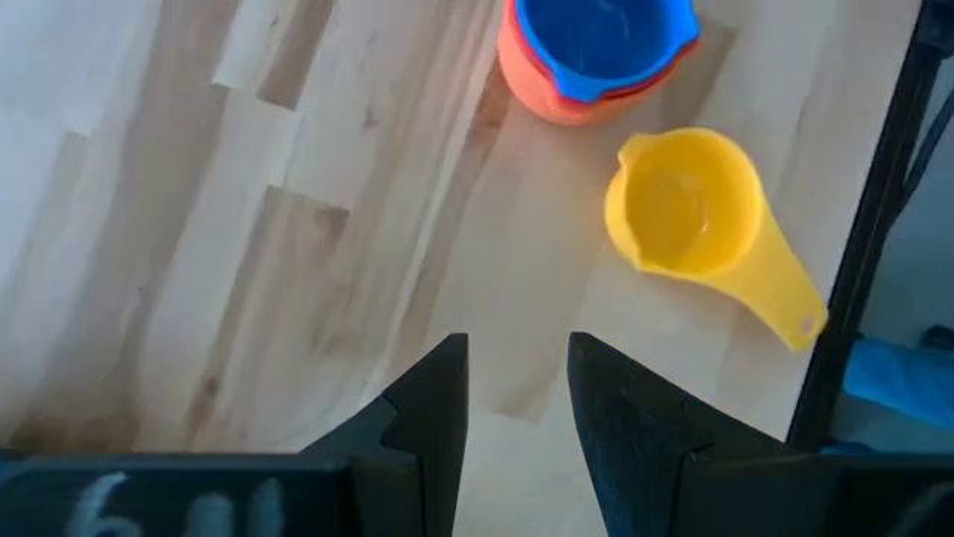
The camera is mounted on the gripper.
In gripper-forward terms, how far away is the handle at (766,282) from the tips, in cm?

12.3 cm

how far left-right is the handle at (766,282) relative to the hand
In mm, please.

130 mm right

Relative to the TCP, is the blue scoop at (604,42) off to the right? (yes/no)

Yes

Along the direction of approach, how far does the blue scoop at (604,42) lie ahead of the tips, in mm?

168 mm

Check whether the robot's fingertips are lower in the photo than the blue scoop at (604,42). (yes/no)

Yes

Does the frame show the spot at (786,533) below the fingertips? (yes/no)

Yes

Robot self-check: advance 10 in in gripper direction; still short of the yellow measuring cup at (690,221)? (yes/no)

No

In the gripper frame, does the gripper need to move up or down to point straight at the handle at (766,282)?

Down

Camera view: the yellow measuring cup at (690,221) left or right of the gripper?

Right

